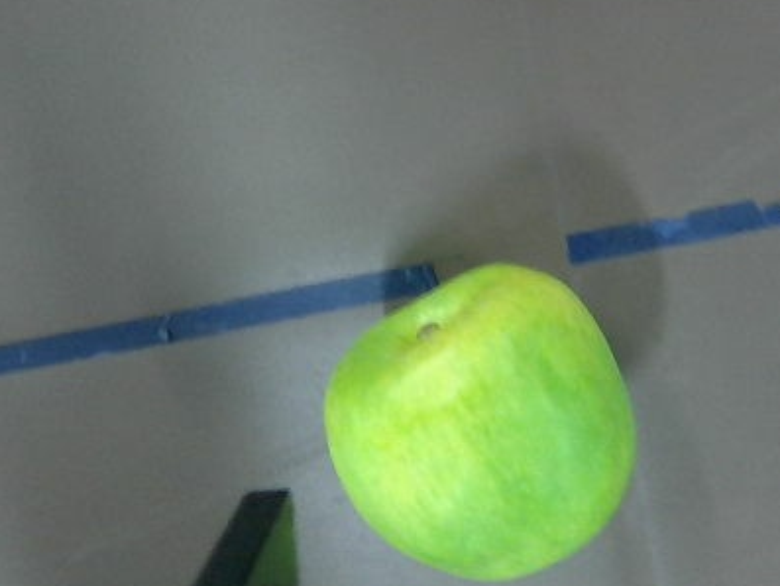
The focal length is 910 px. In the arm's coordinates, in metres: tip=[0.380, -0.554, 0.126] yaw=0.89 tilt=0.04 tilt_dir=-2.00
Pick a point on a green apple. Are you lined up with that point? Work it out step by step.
Green apple: at (480, 421)
Where the gripper would land: (558, 362)
Offset right in the image ~ -0.020 m
Offset up in the image ~ -0.015 m
Image right, in the arm's axes = (cos(yaw), sin(yaw)) = (cos(0.89), sin(0.89)) = (0.629, 0.777)
Image up, in the arm's axes = (-sin(yaw), cos(yaw)) = (-0.777, 0.629)
Move = offset right * image right + offset up * image up = -0.020 * (0.629, 0.777) + (-0.015) * (-0.777, 0.629) = (-0.001, -0.025) m
New position = tip + move = (0.380, -0.554) + (-0.001, -0.025) = (0.379, -0.579) m
Length of the move = sqrt((-0.001)**2 + (-0.025)**2) = 0.025 m
Lined up (within 0.02 m)? 0.025 >= 0.02, so no
